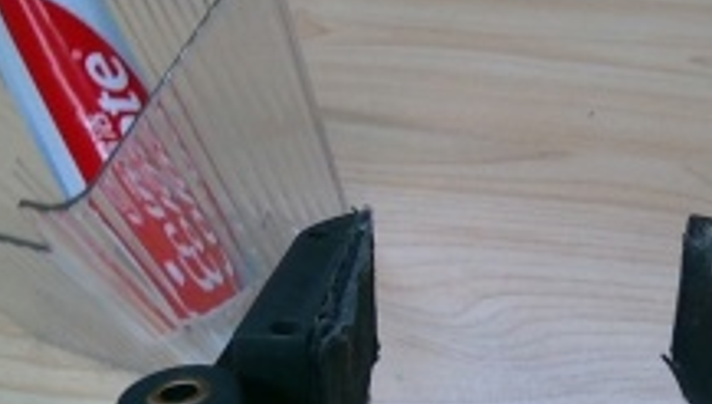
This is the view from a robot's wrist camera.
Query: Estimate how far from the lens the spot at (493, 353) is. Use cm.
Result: Approximately 22.1 cm.
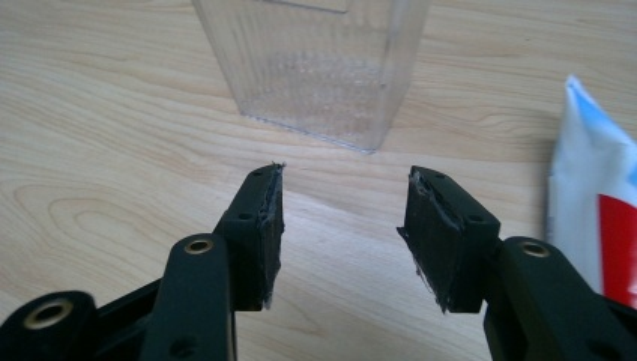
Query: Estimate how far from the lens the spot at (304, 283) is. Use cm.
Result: Approximately 15.4 cm.
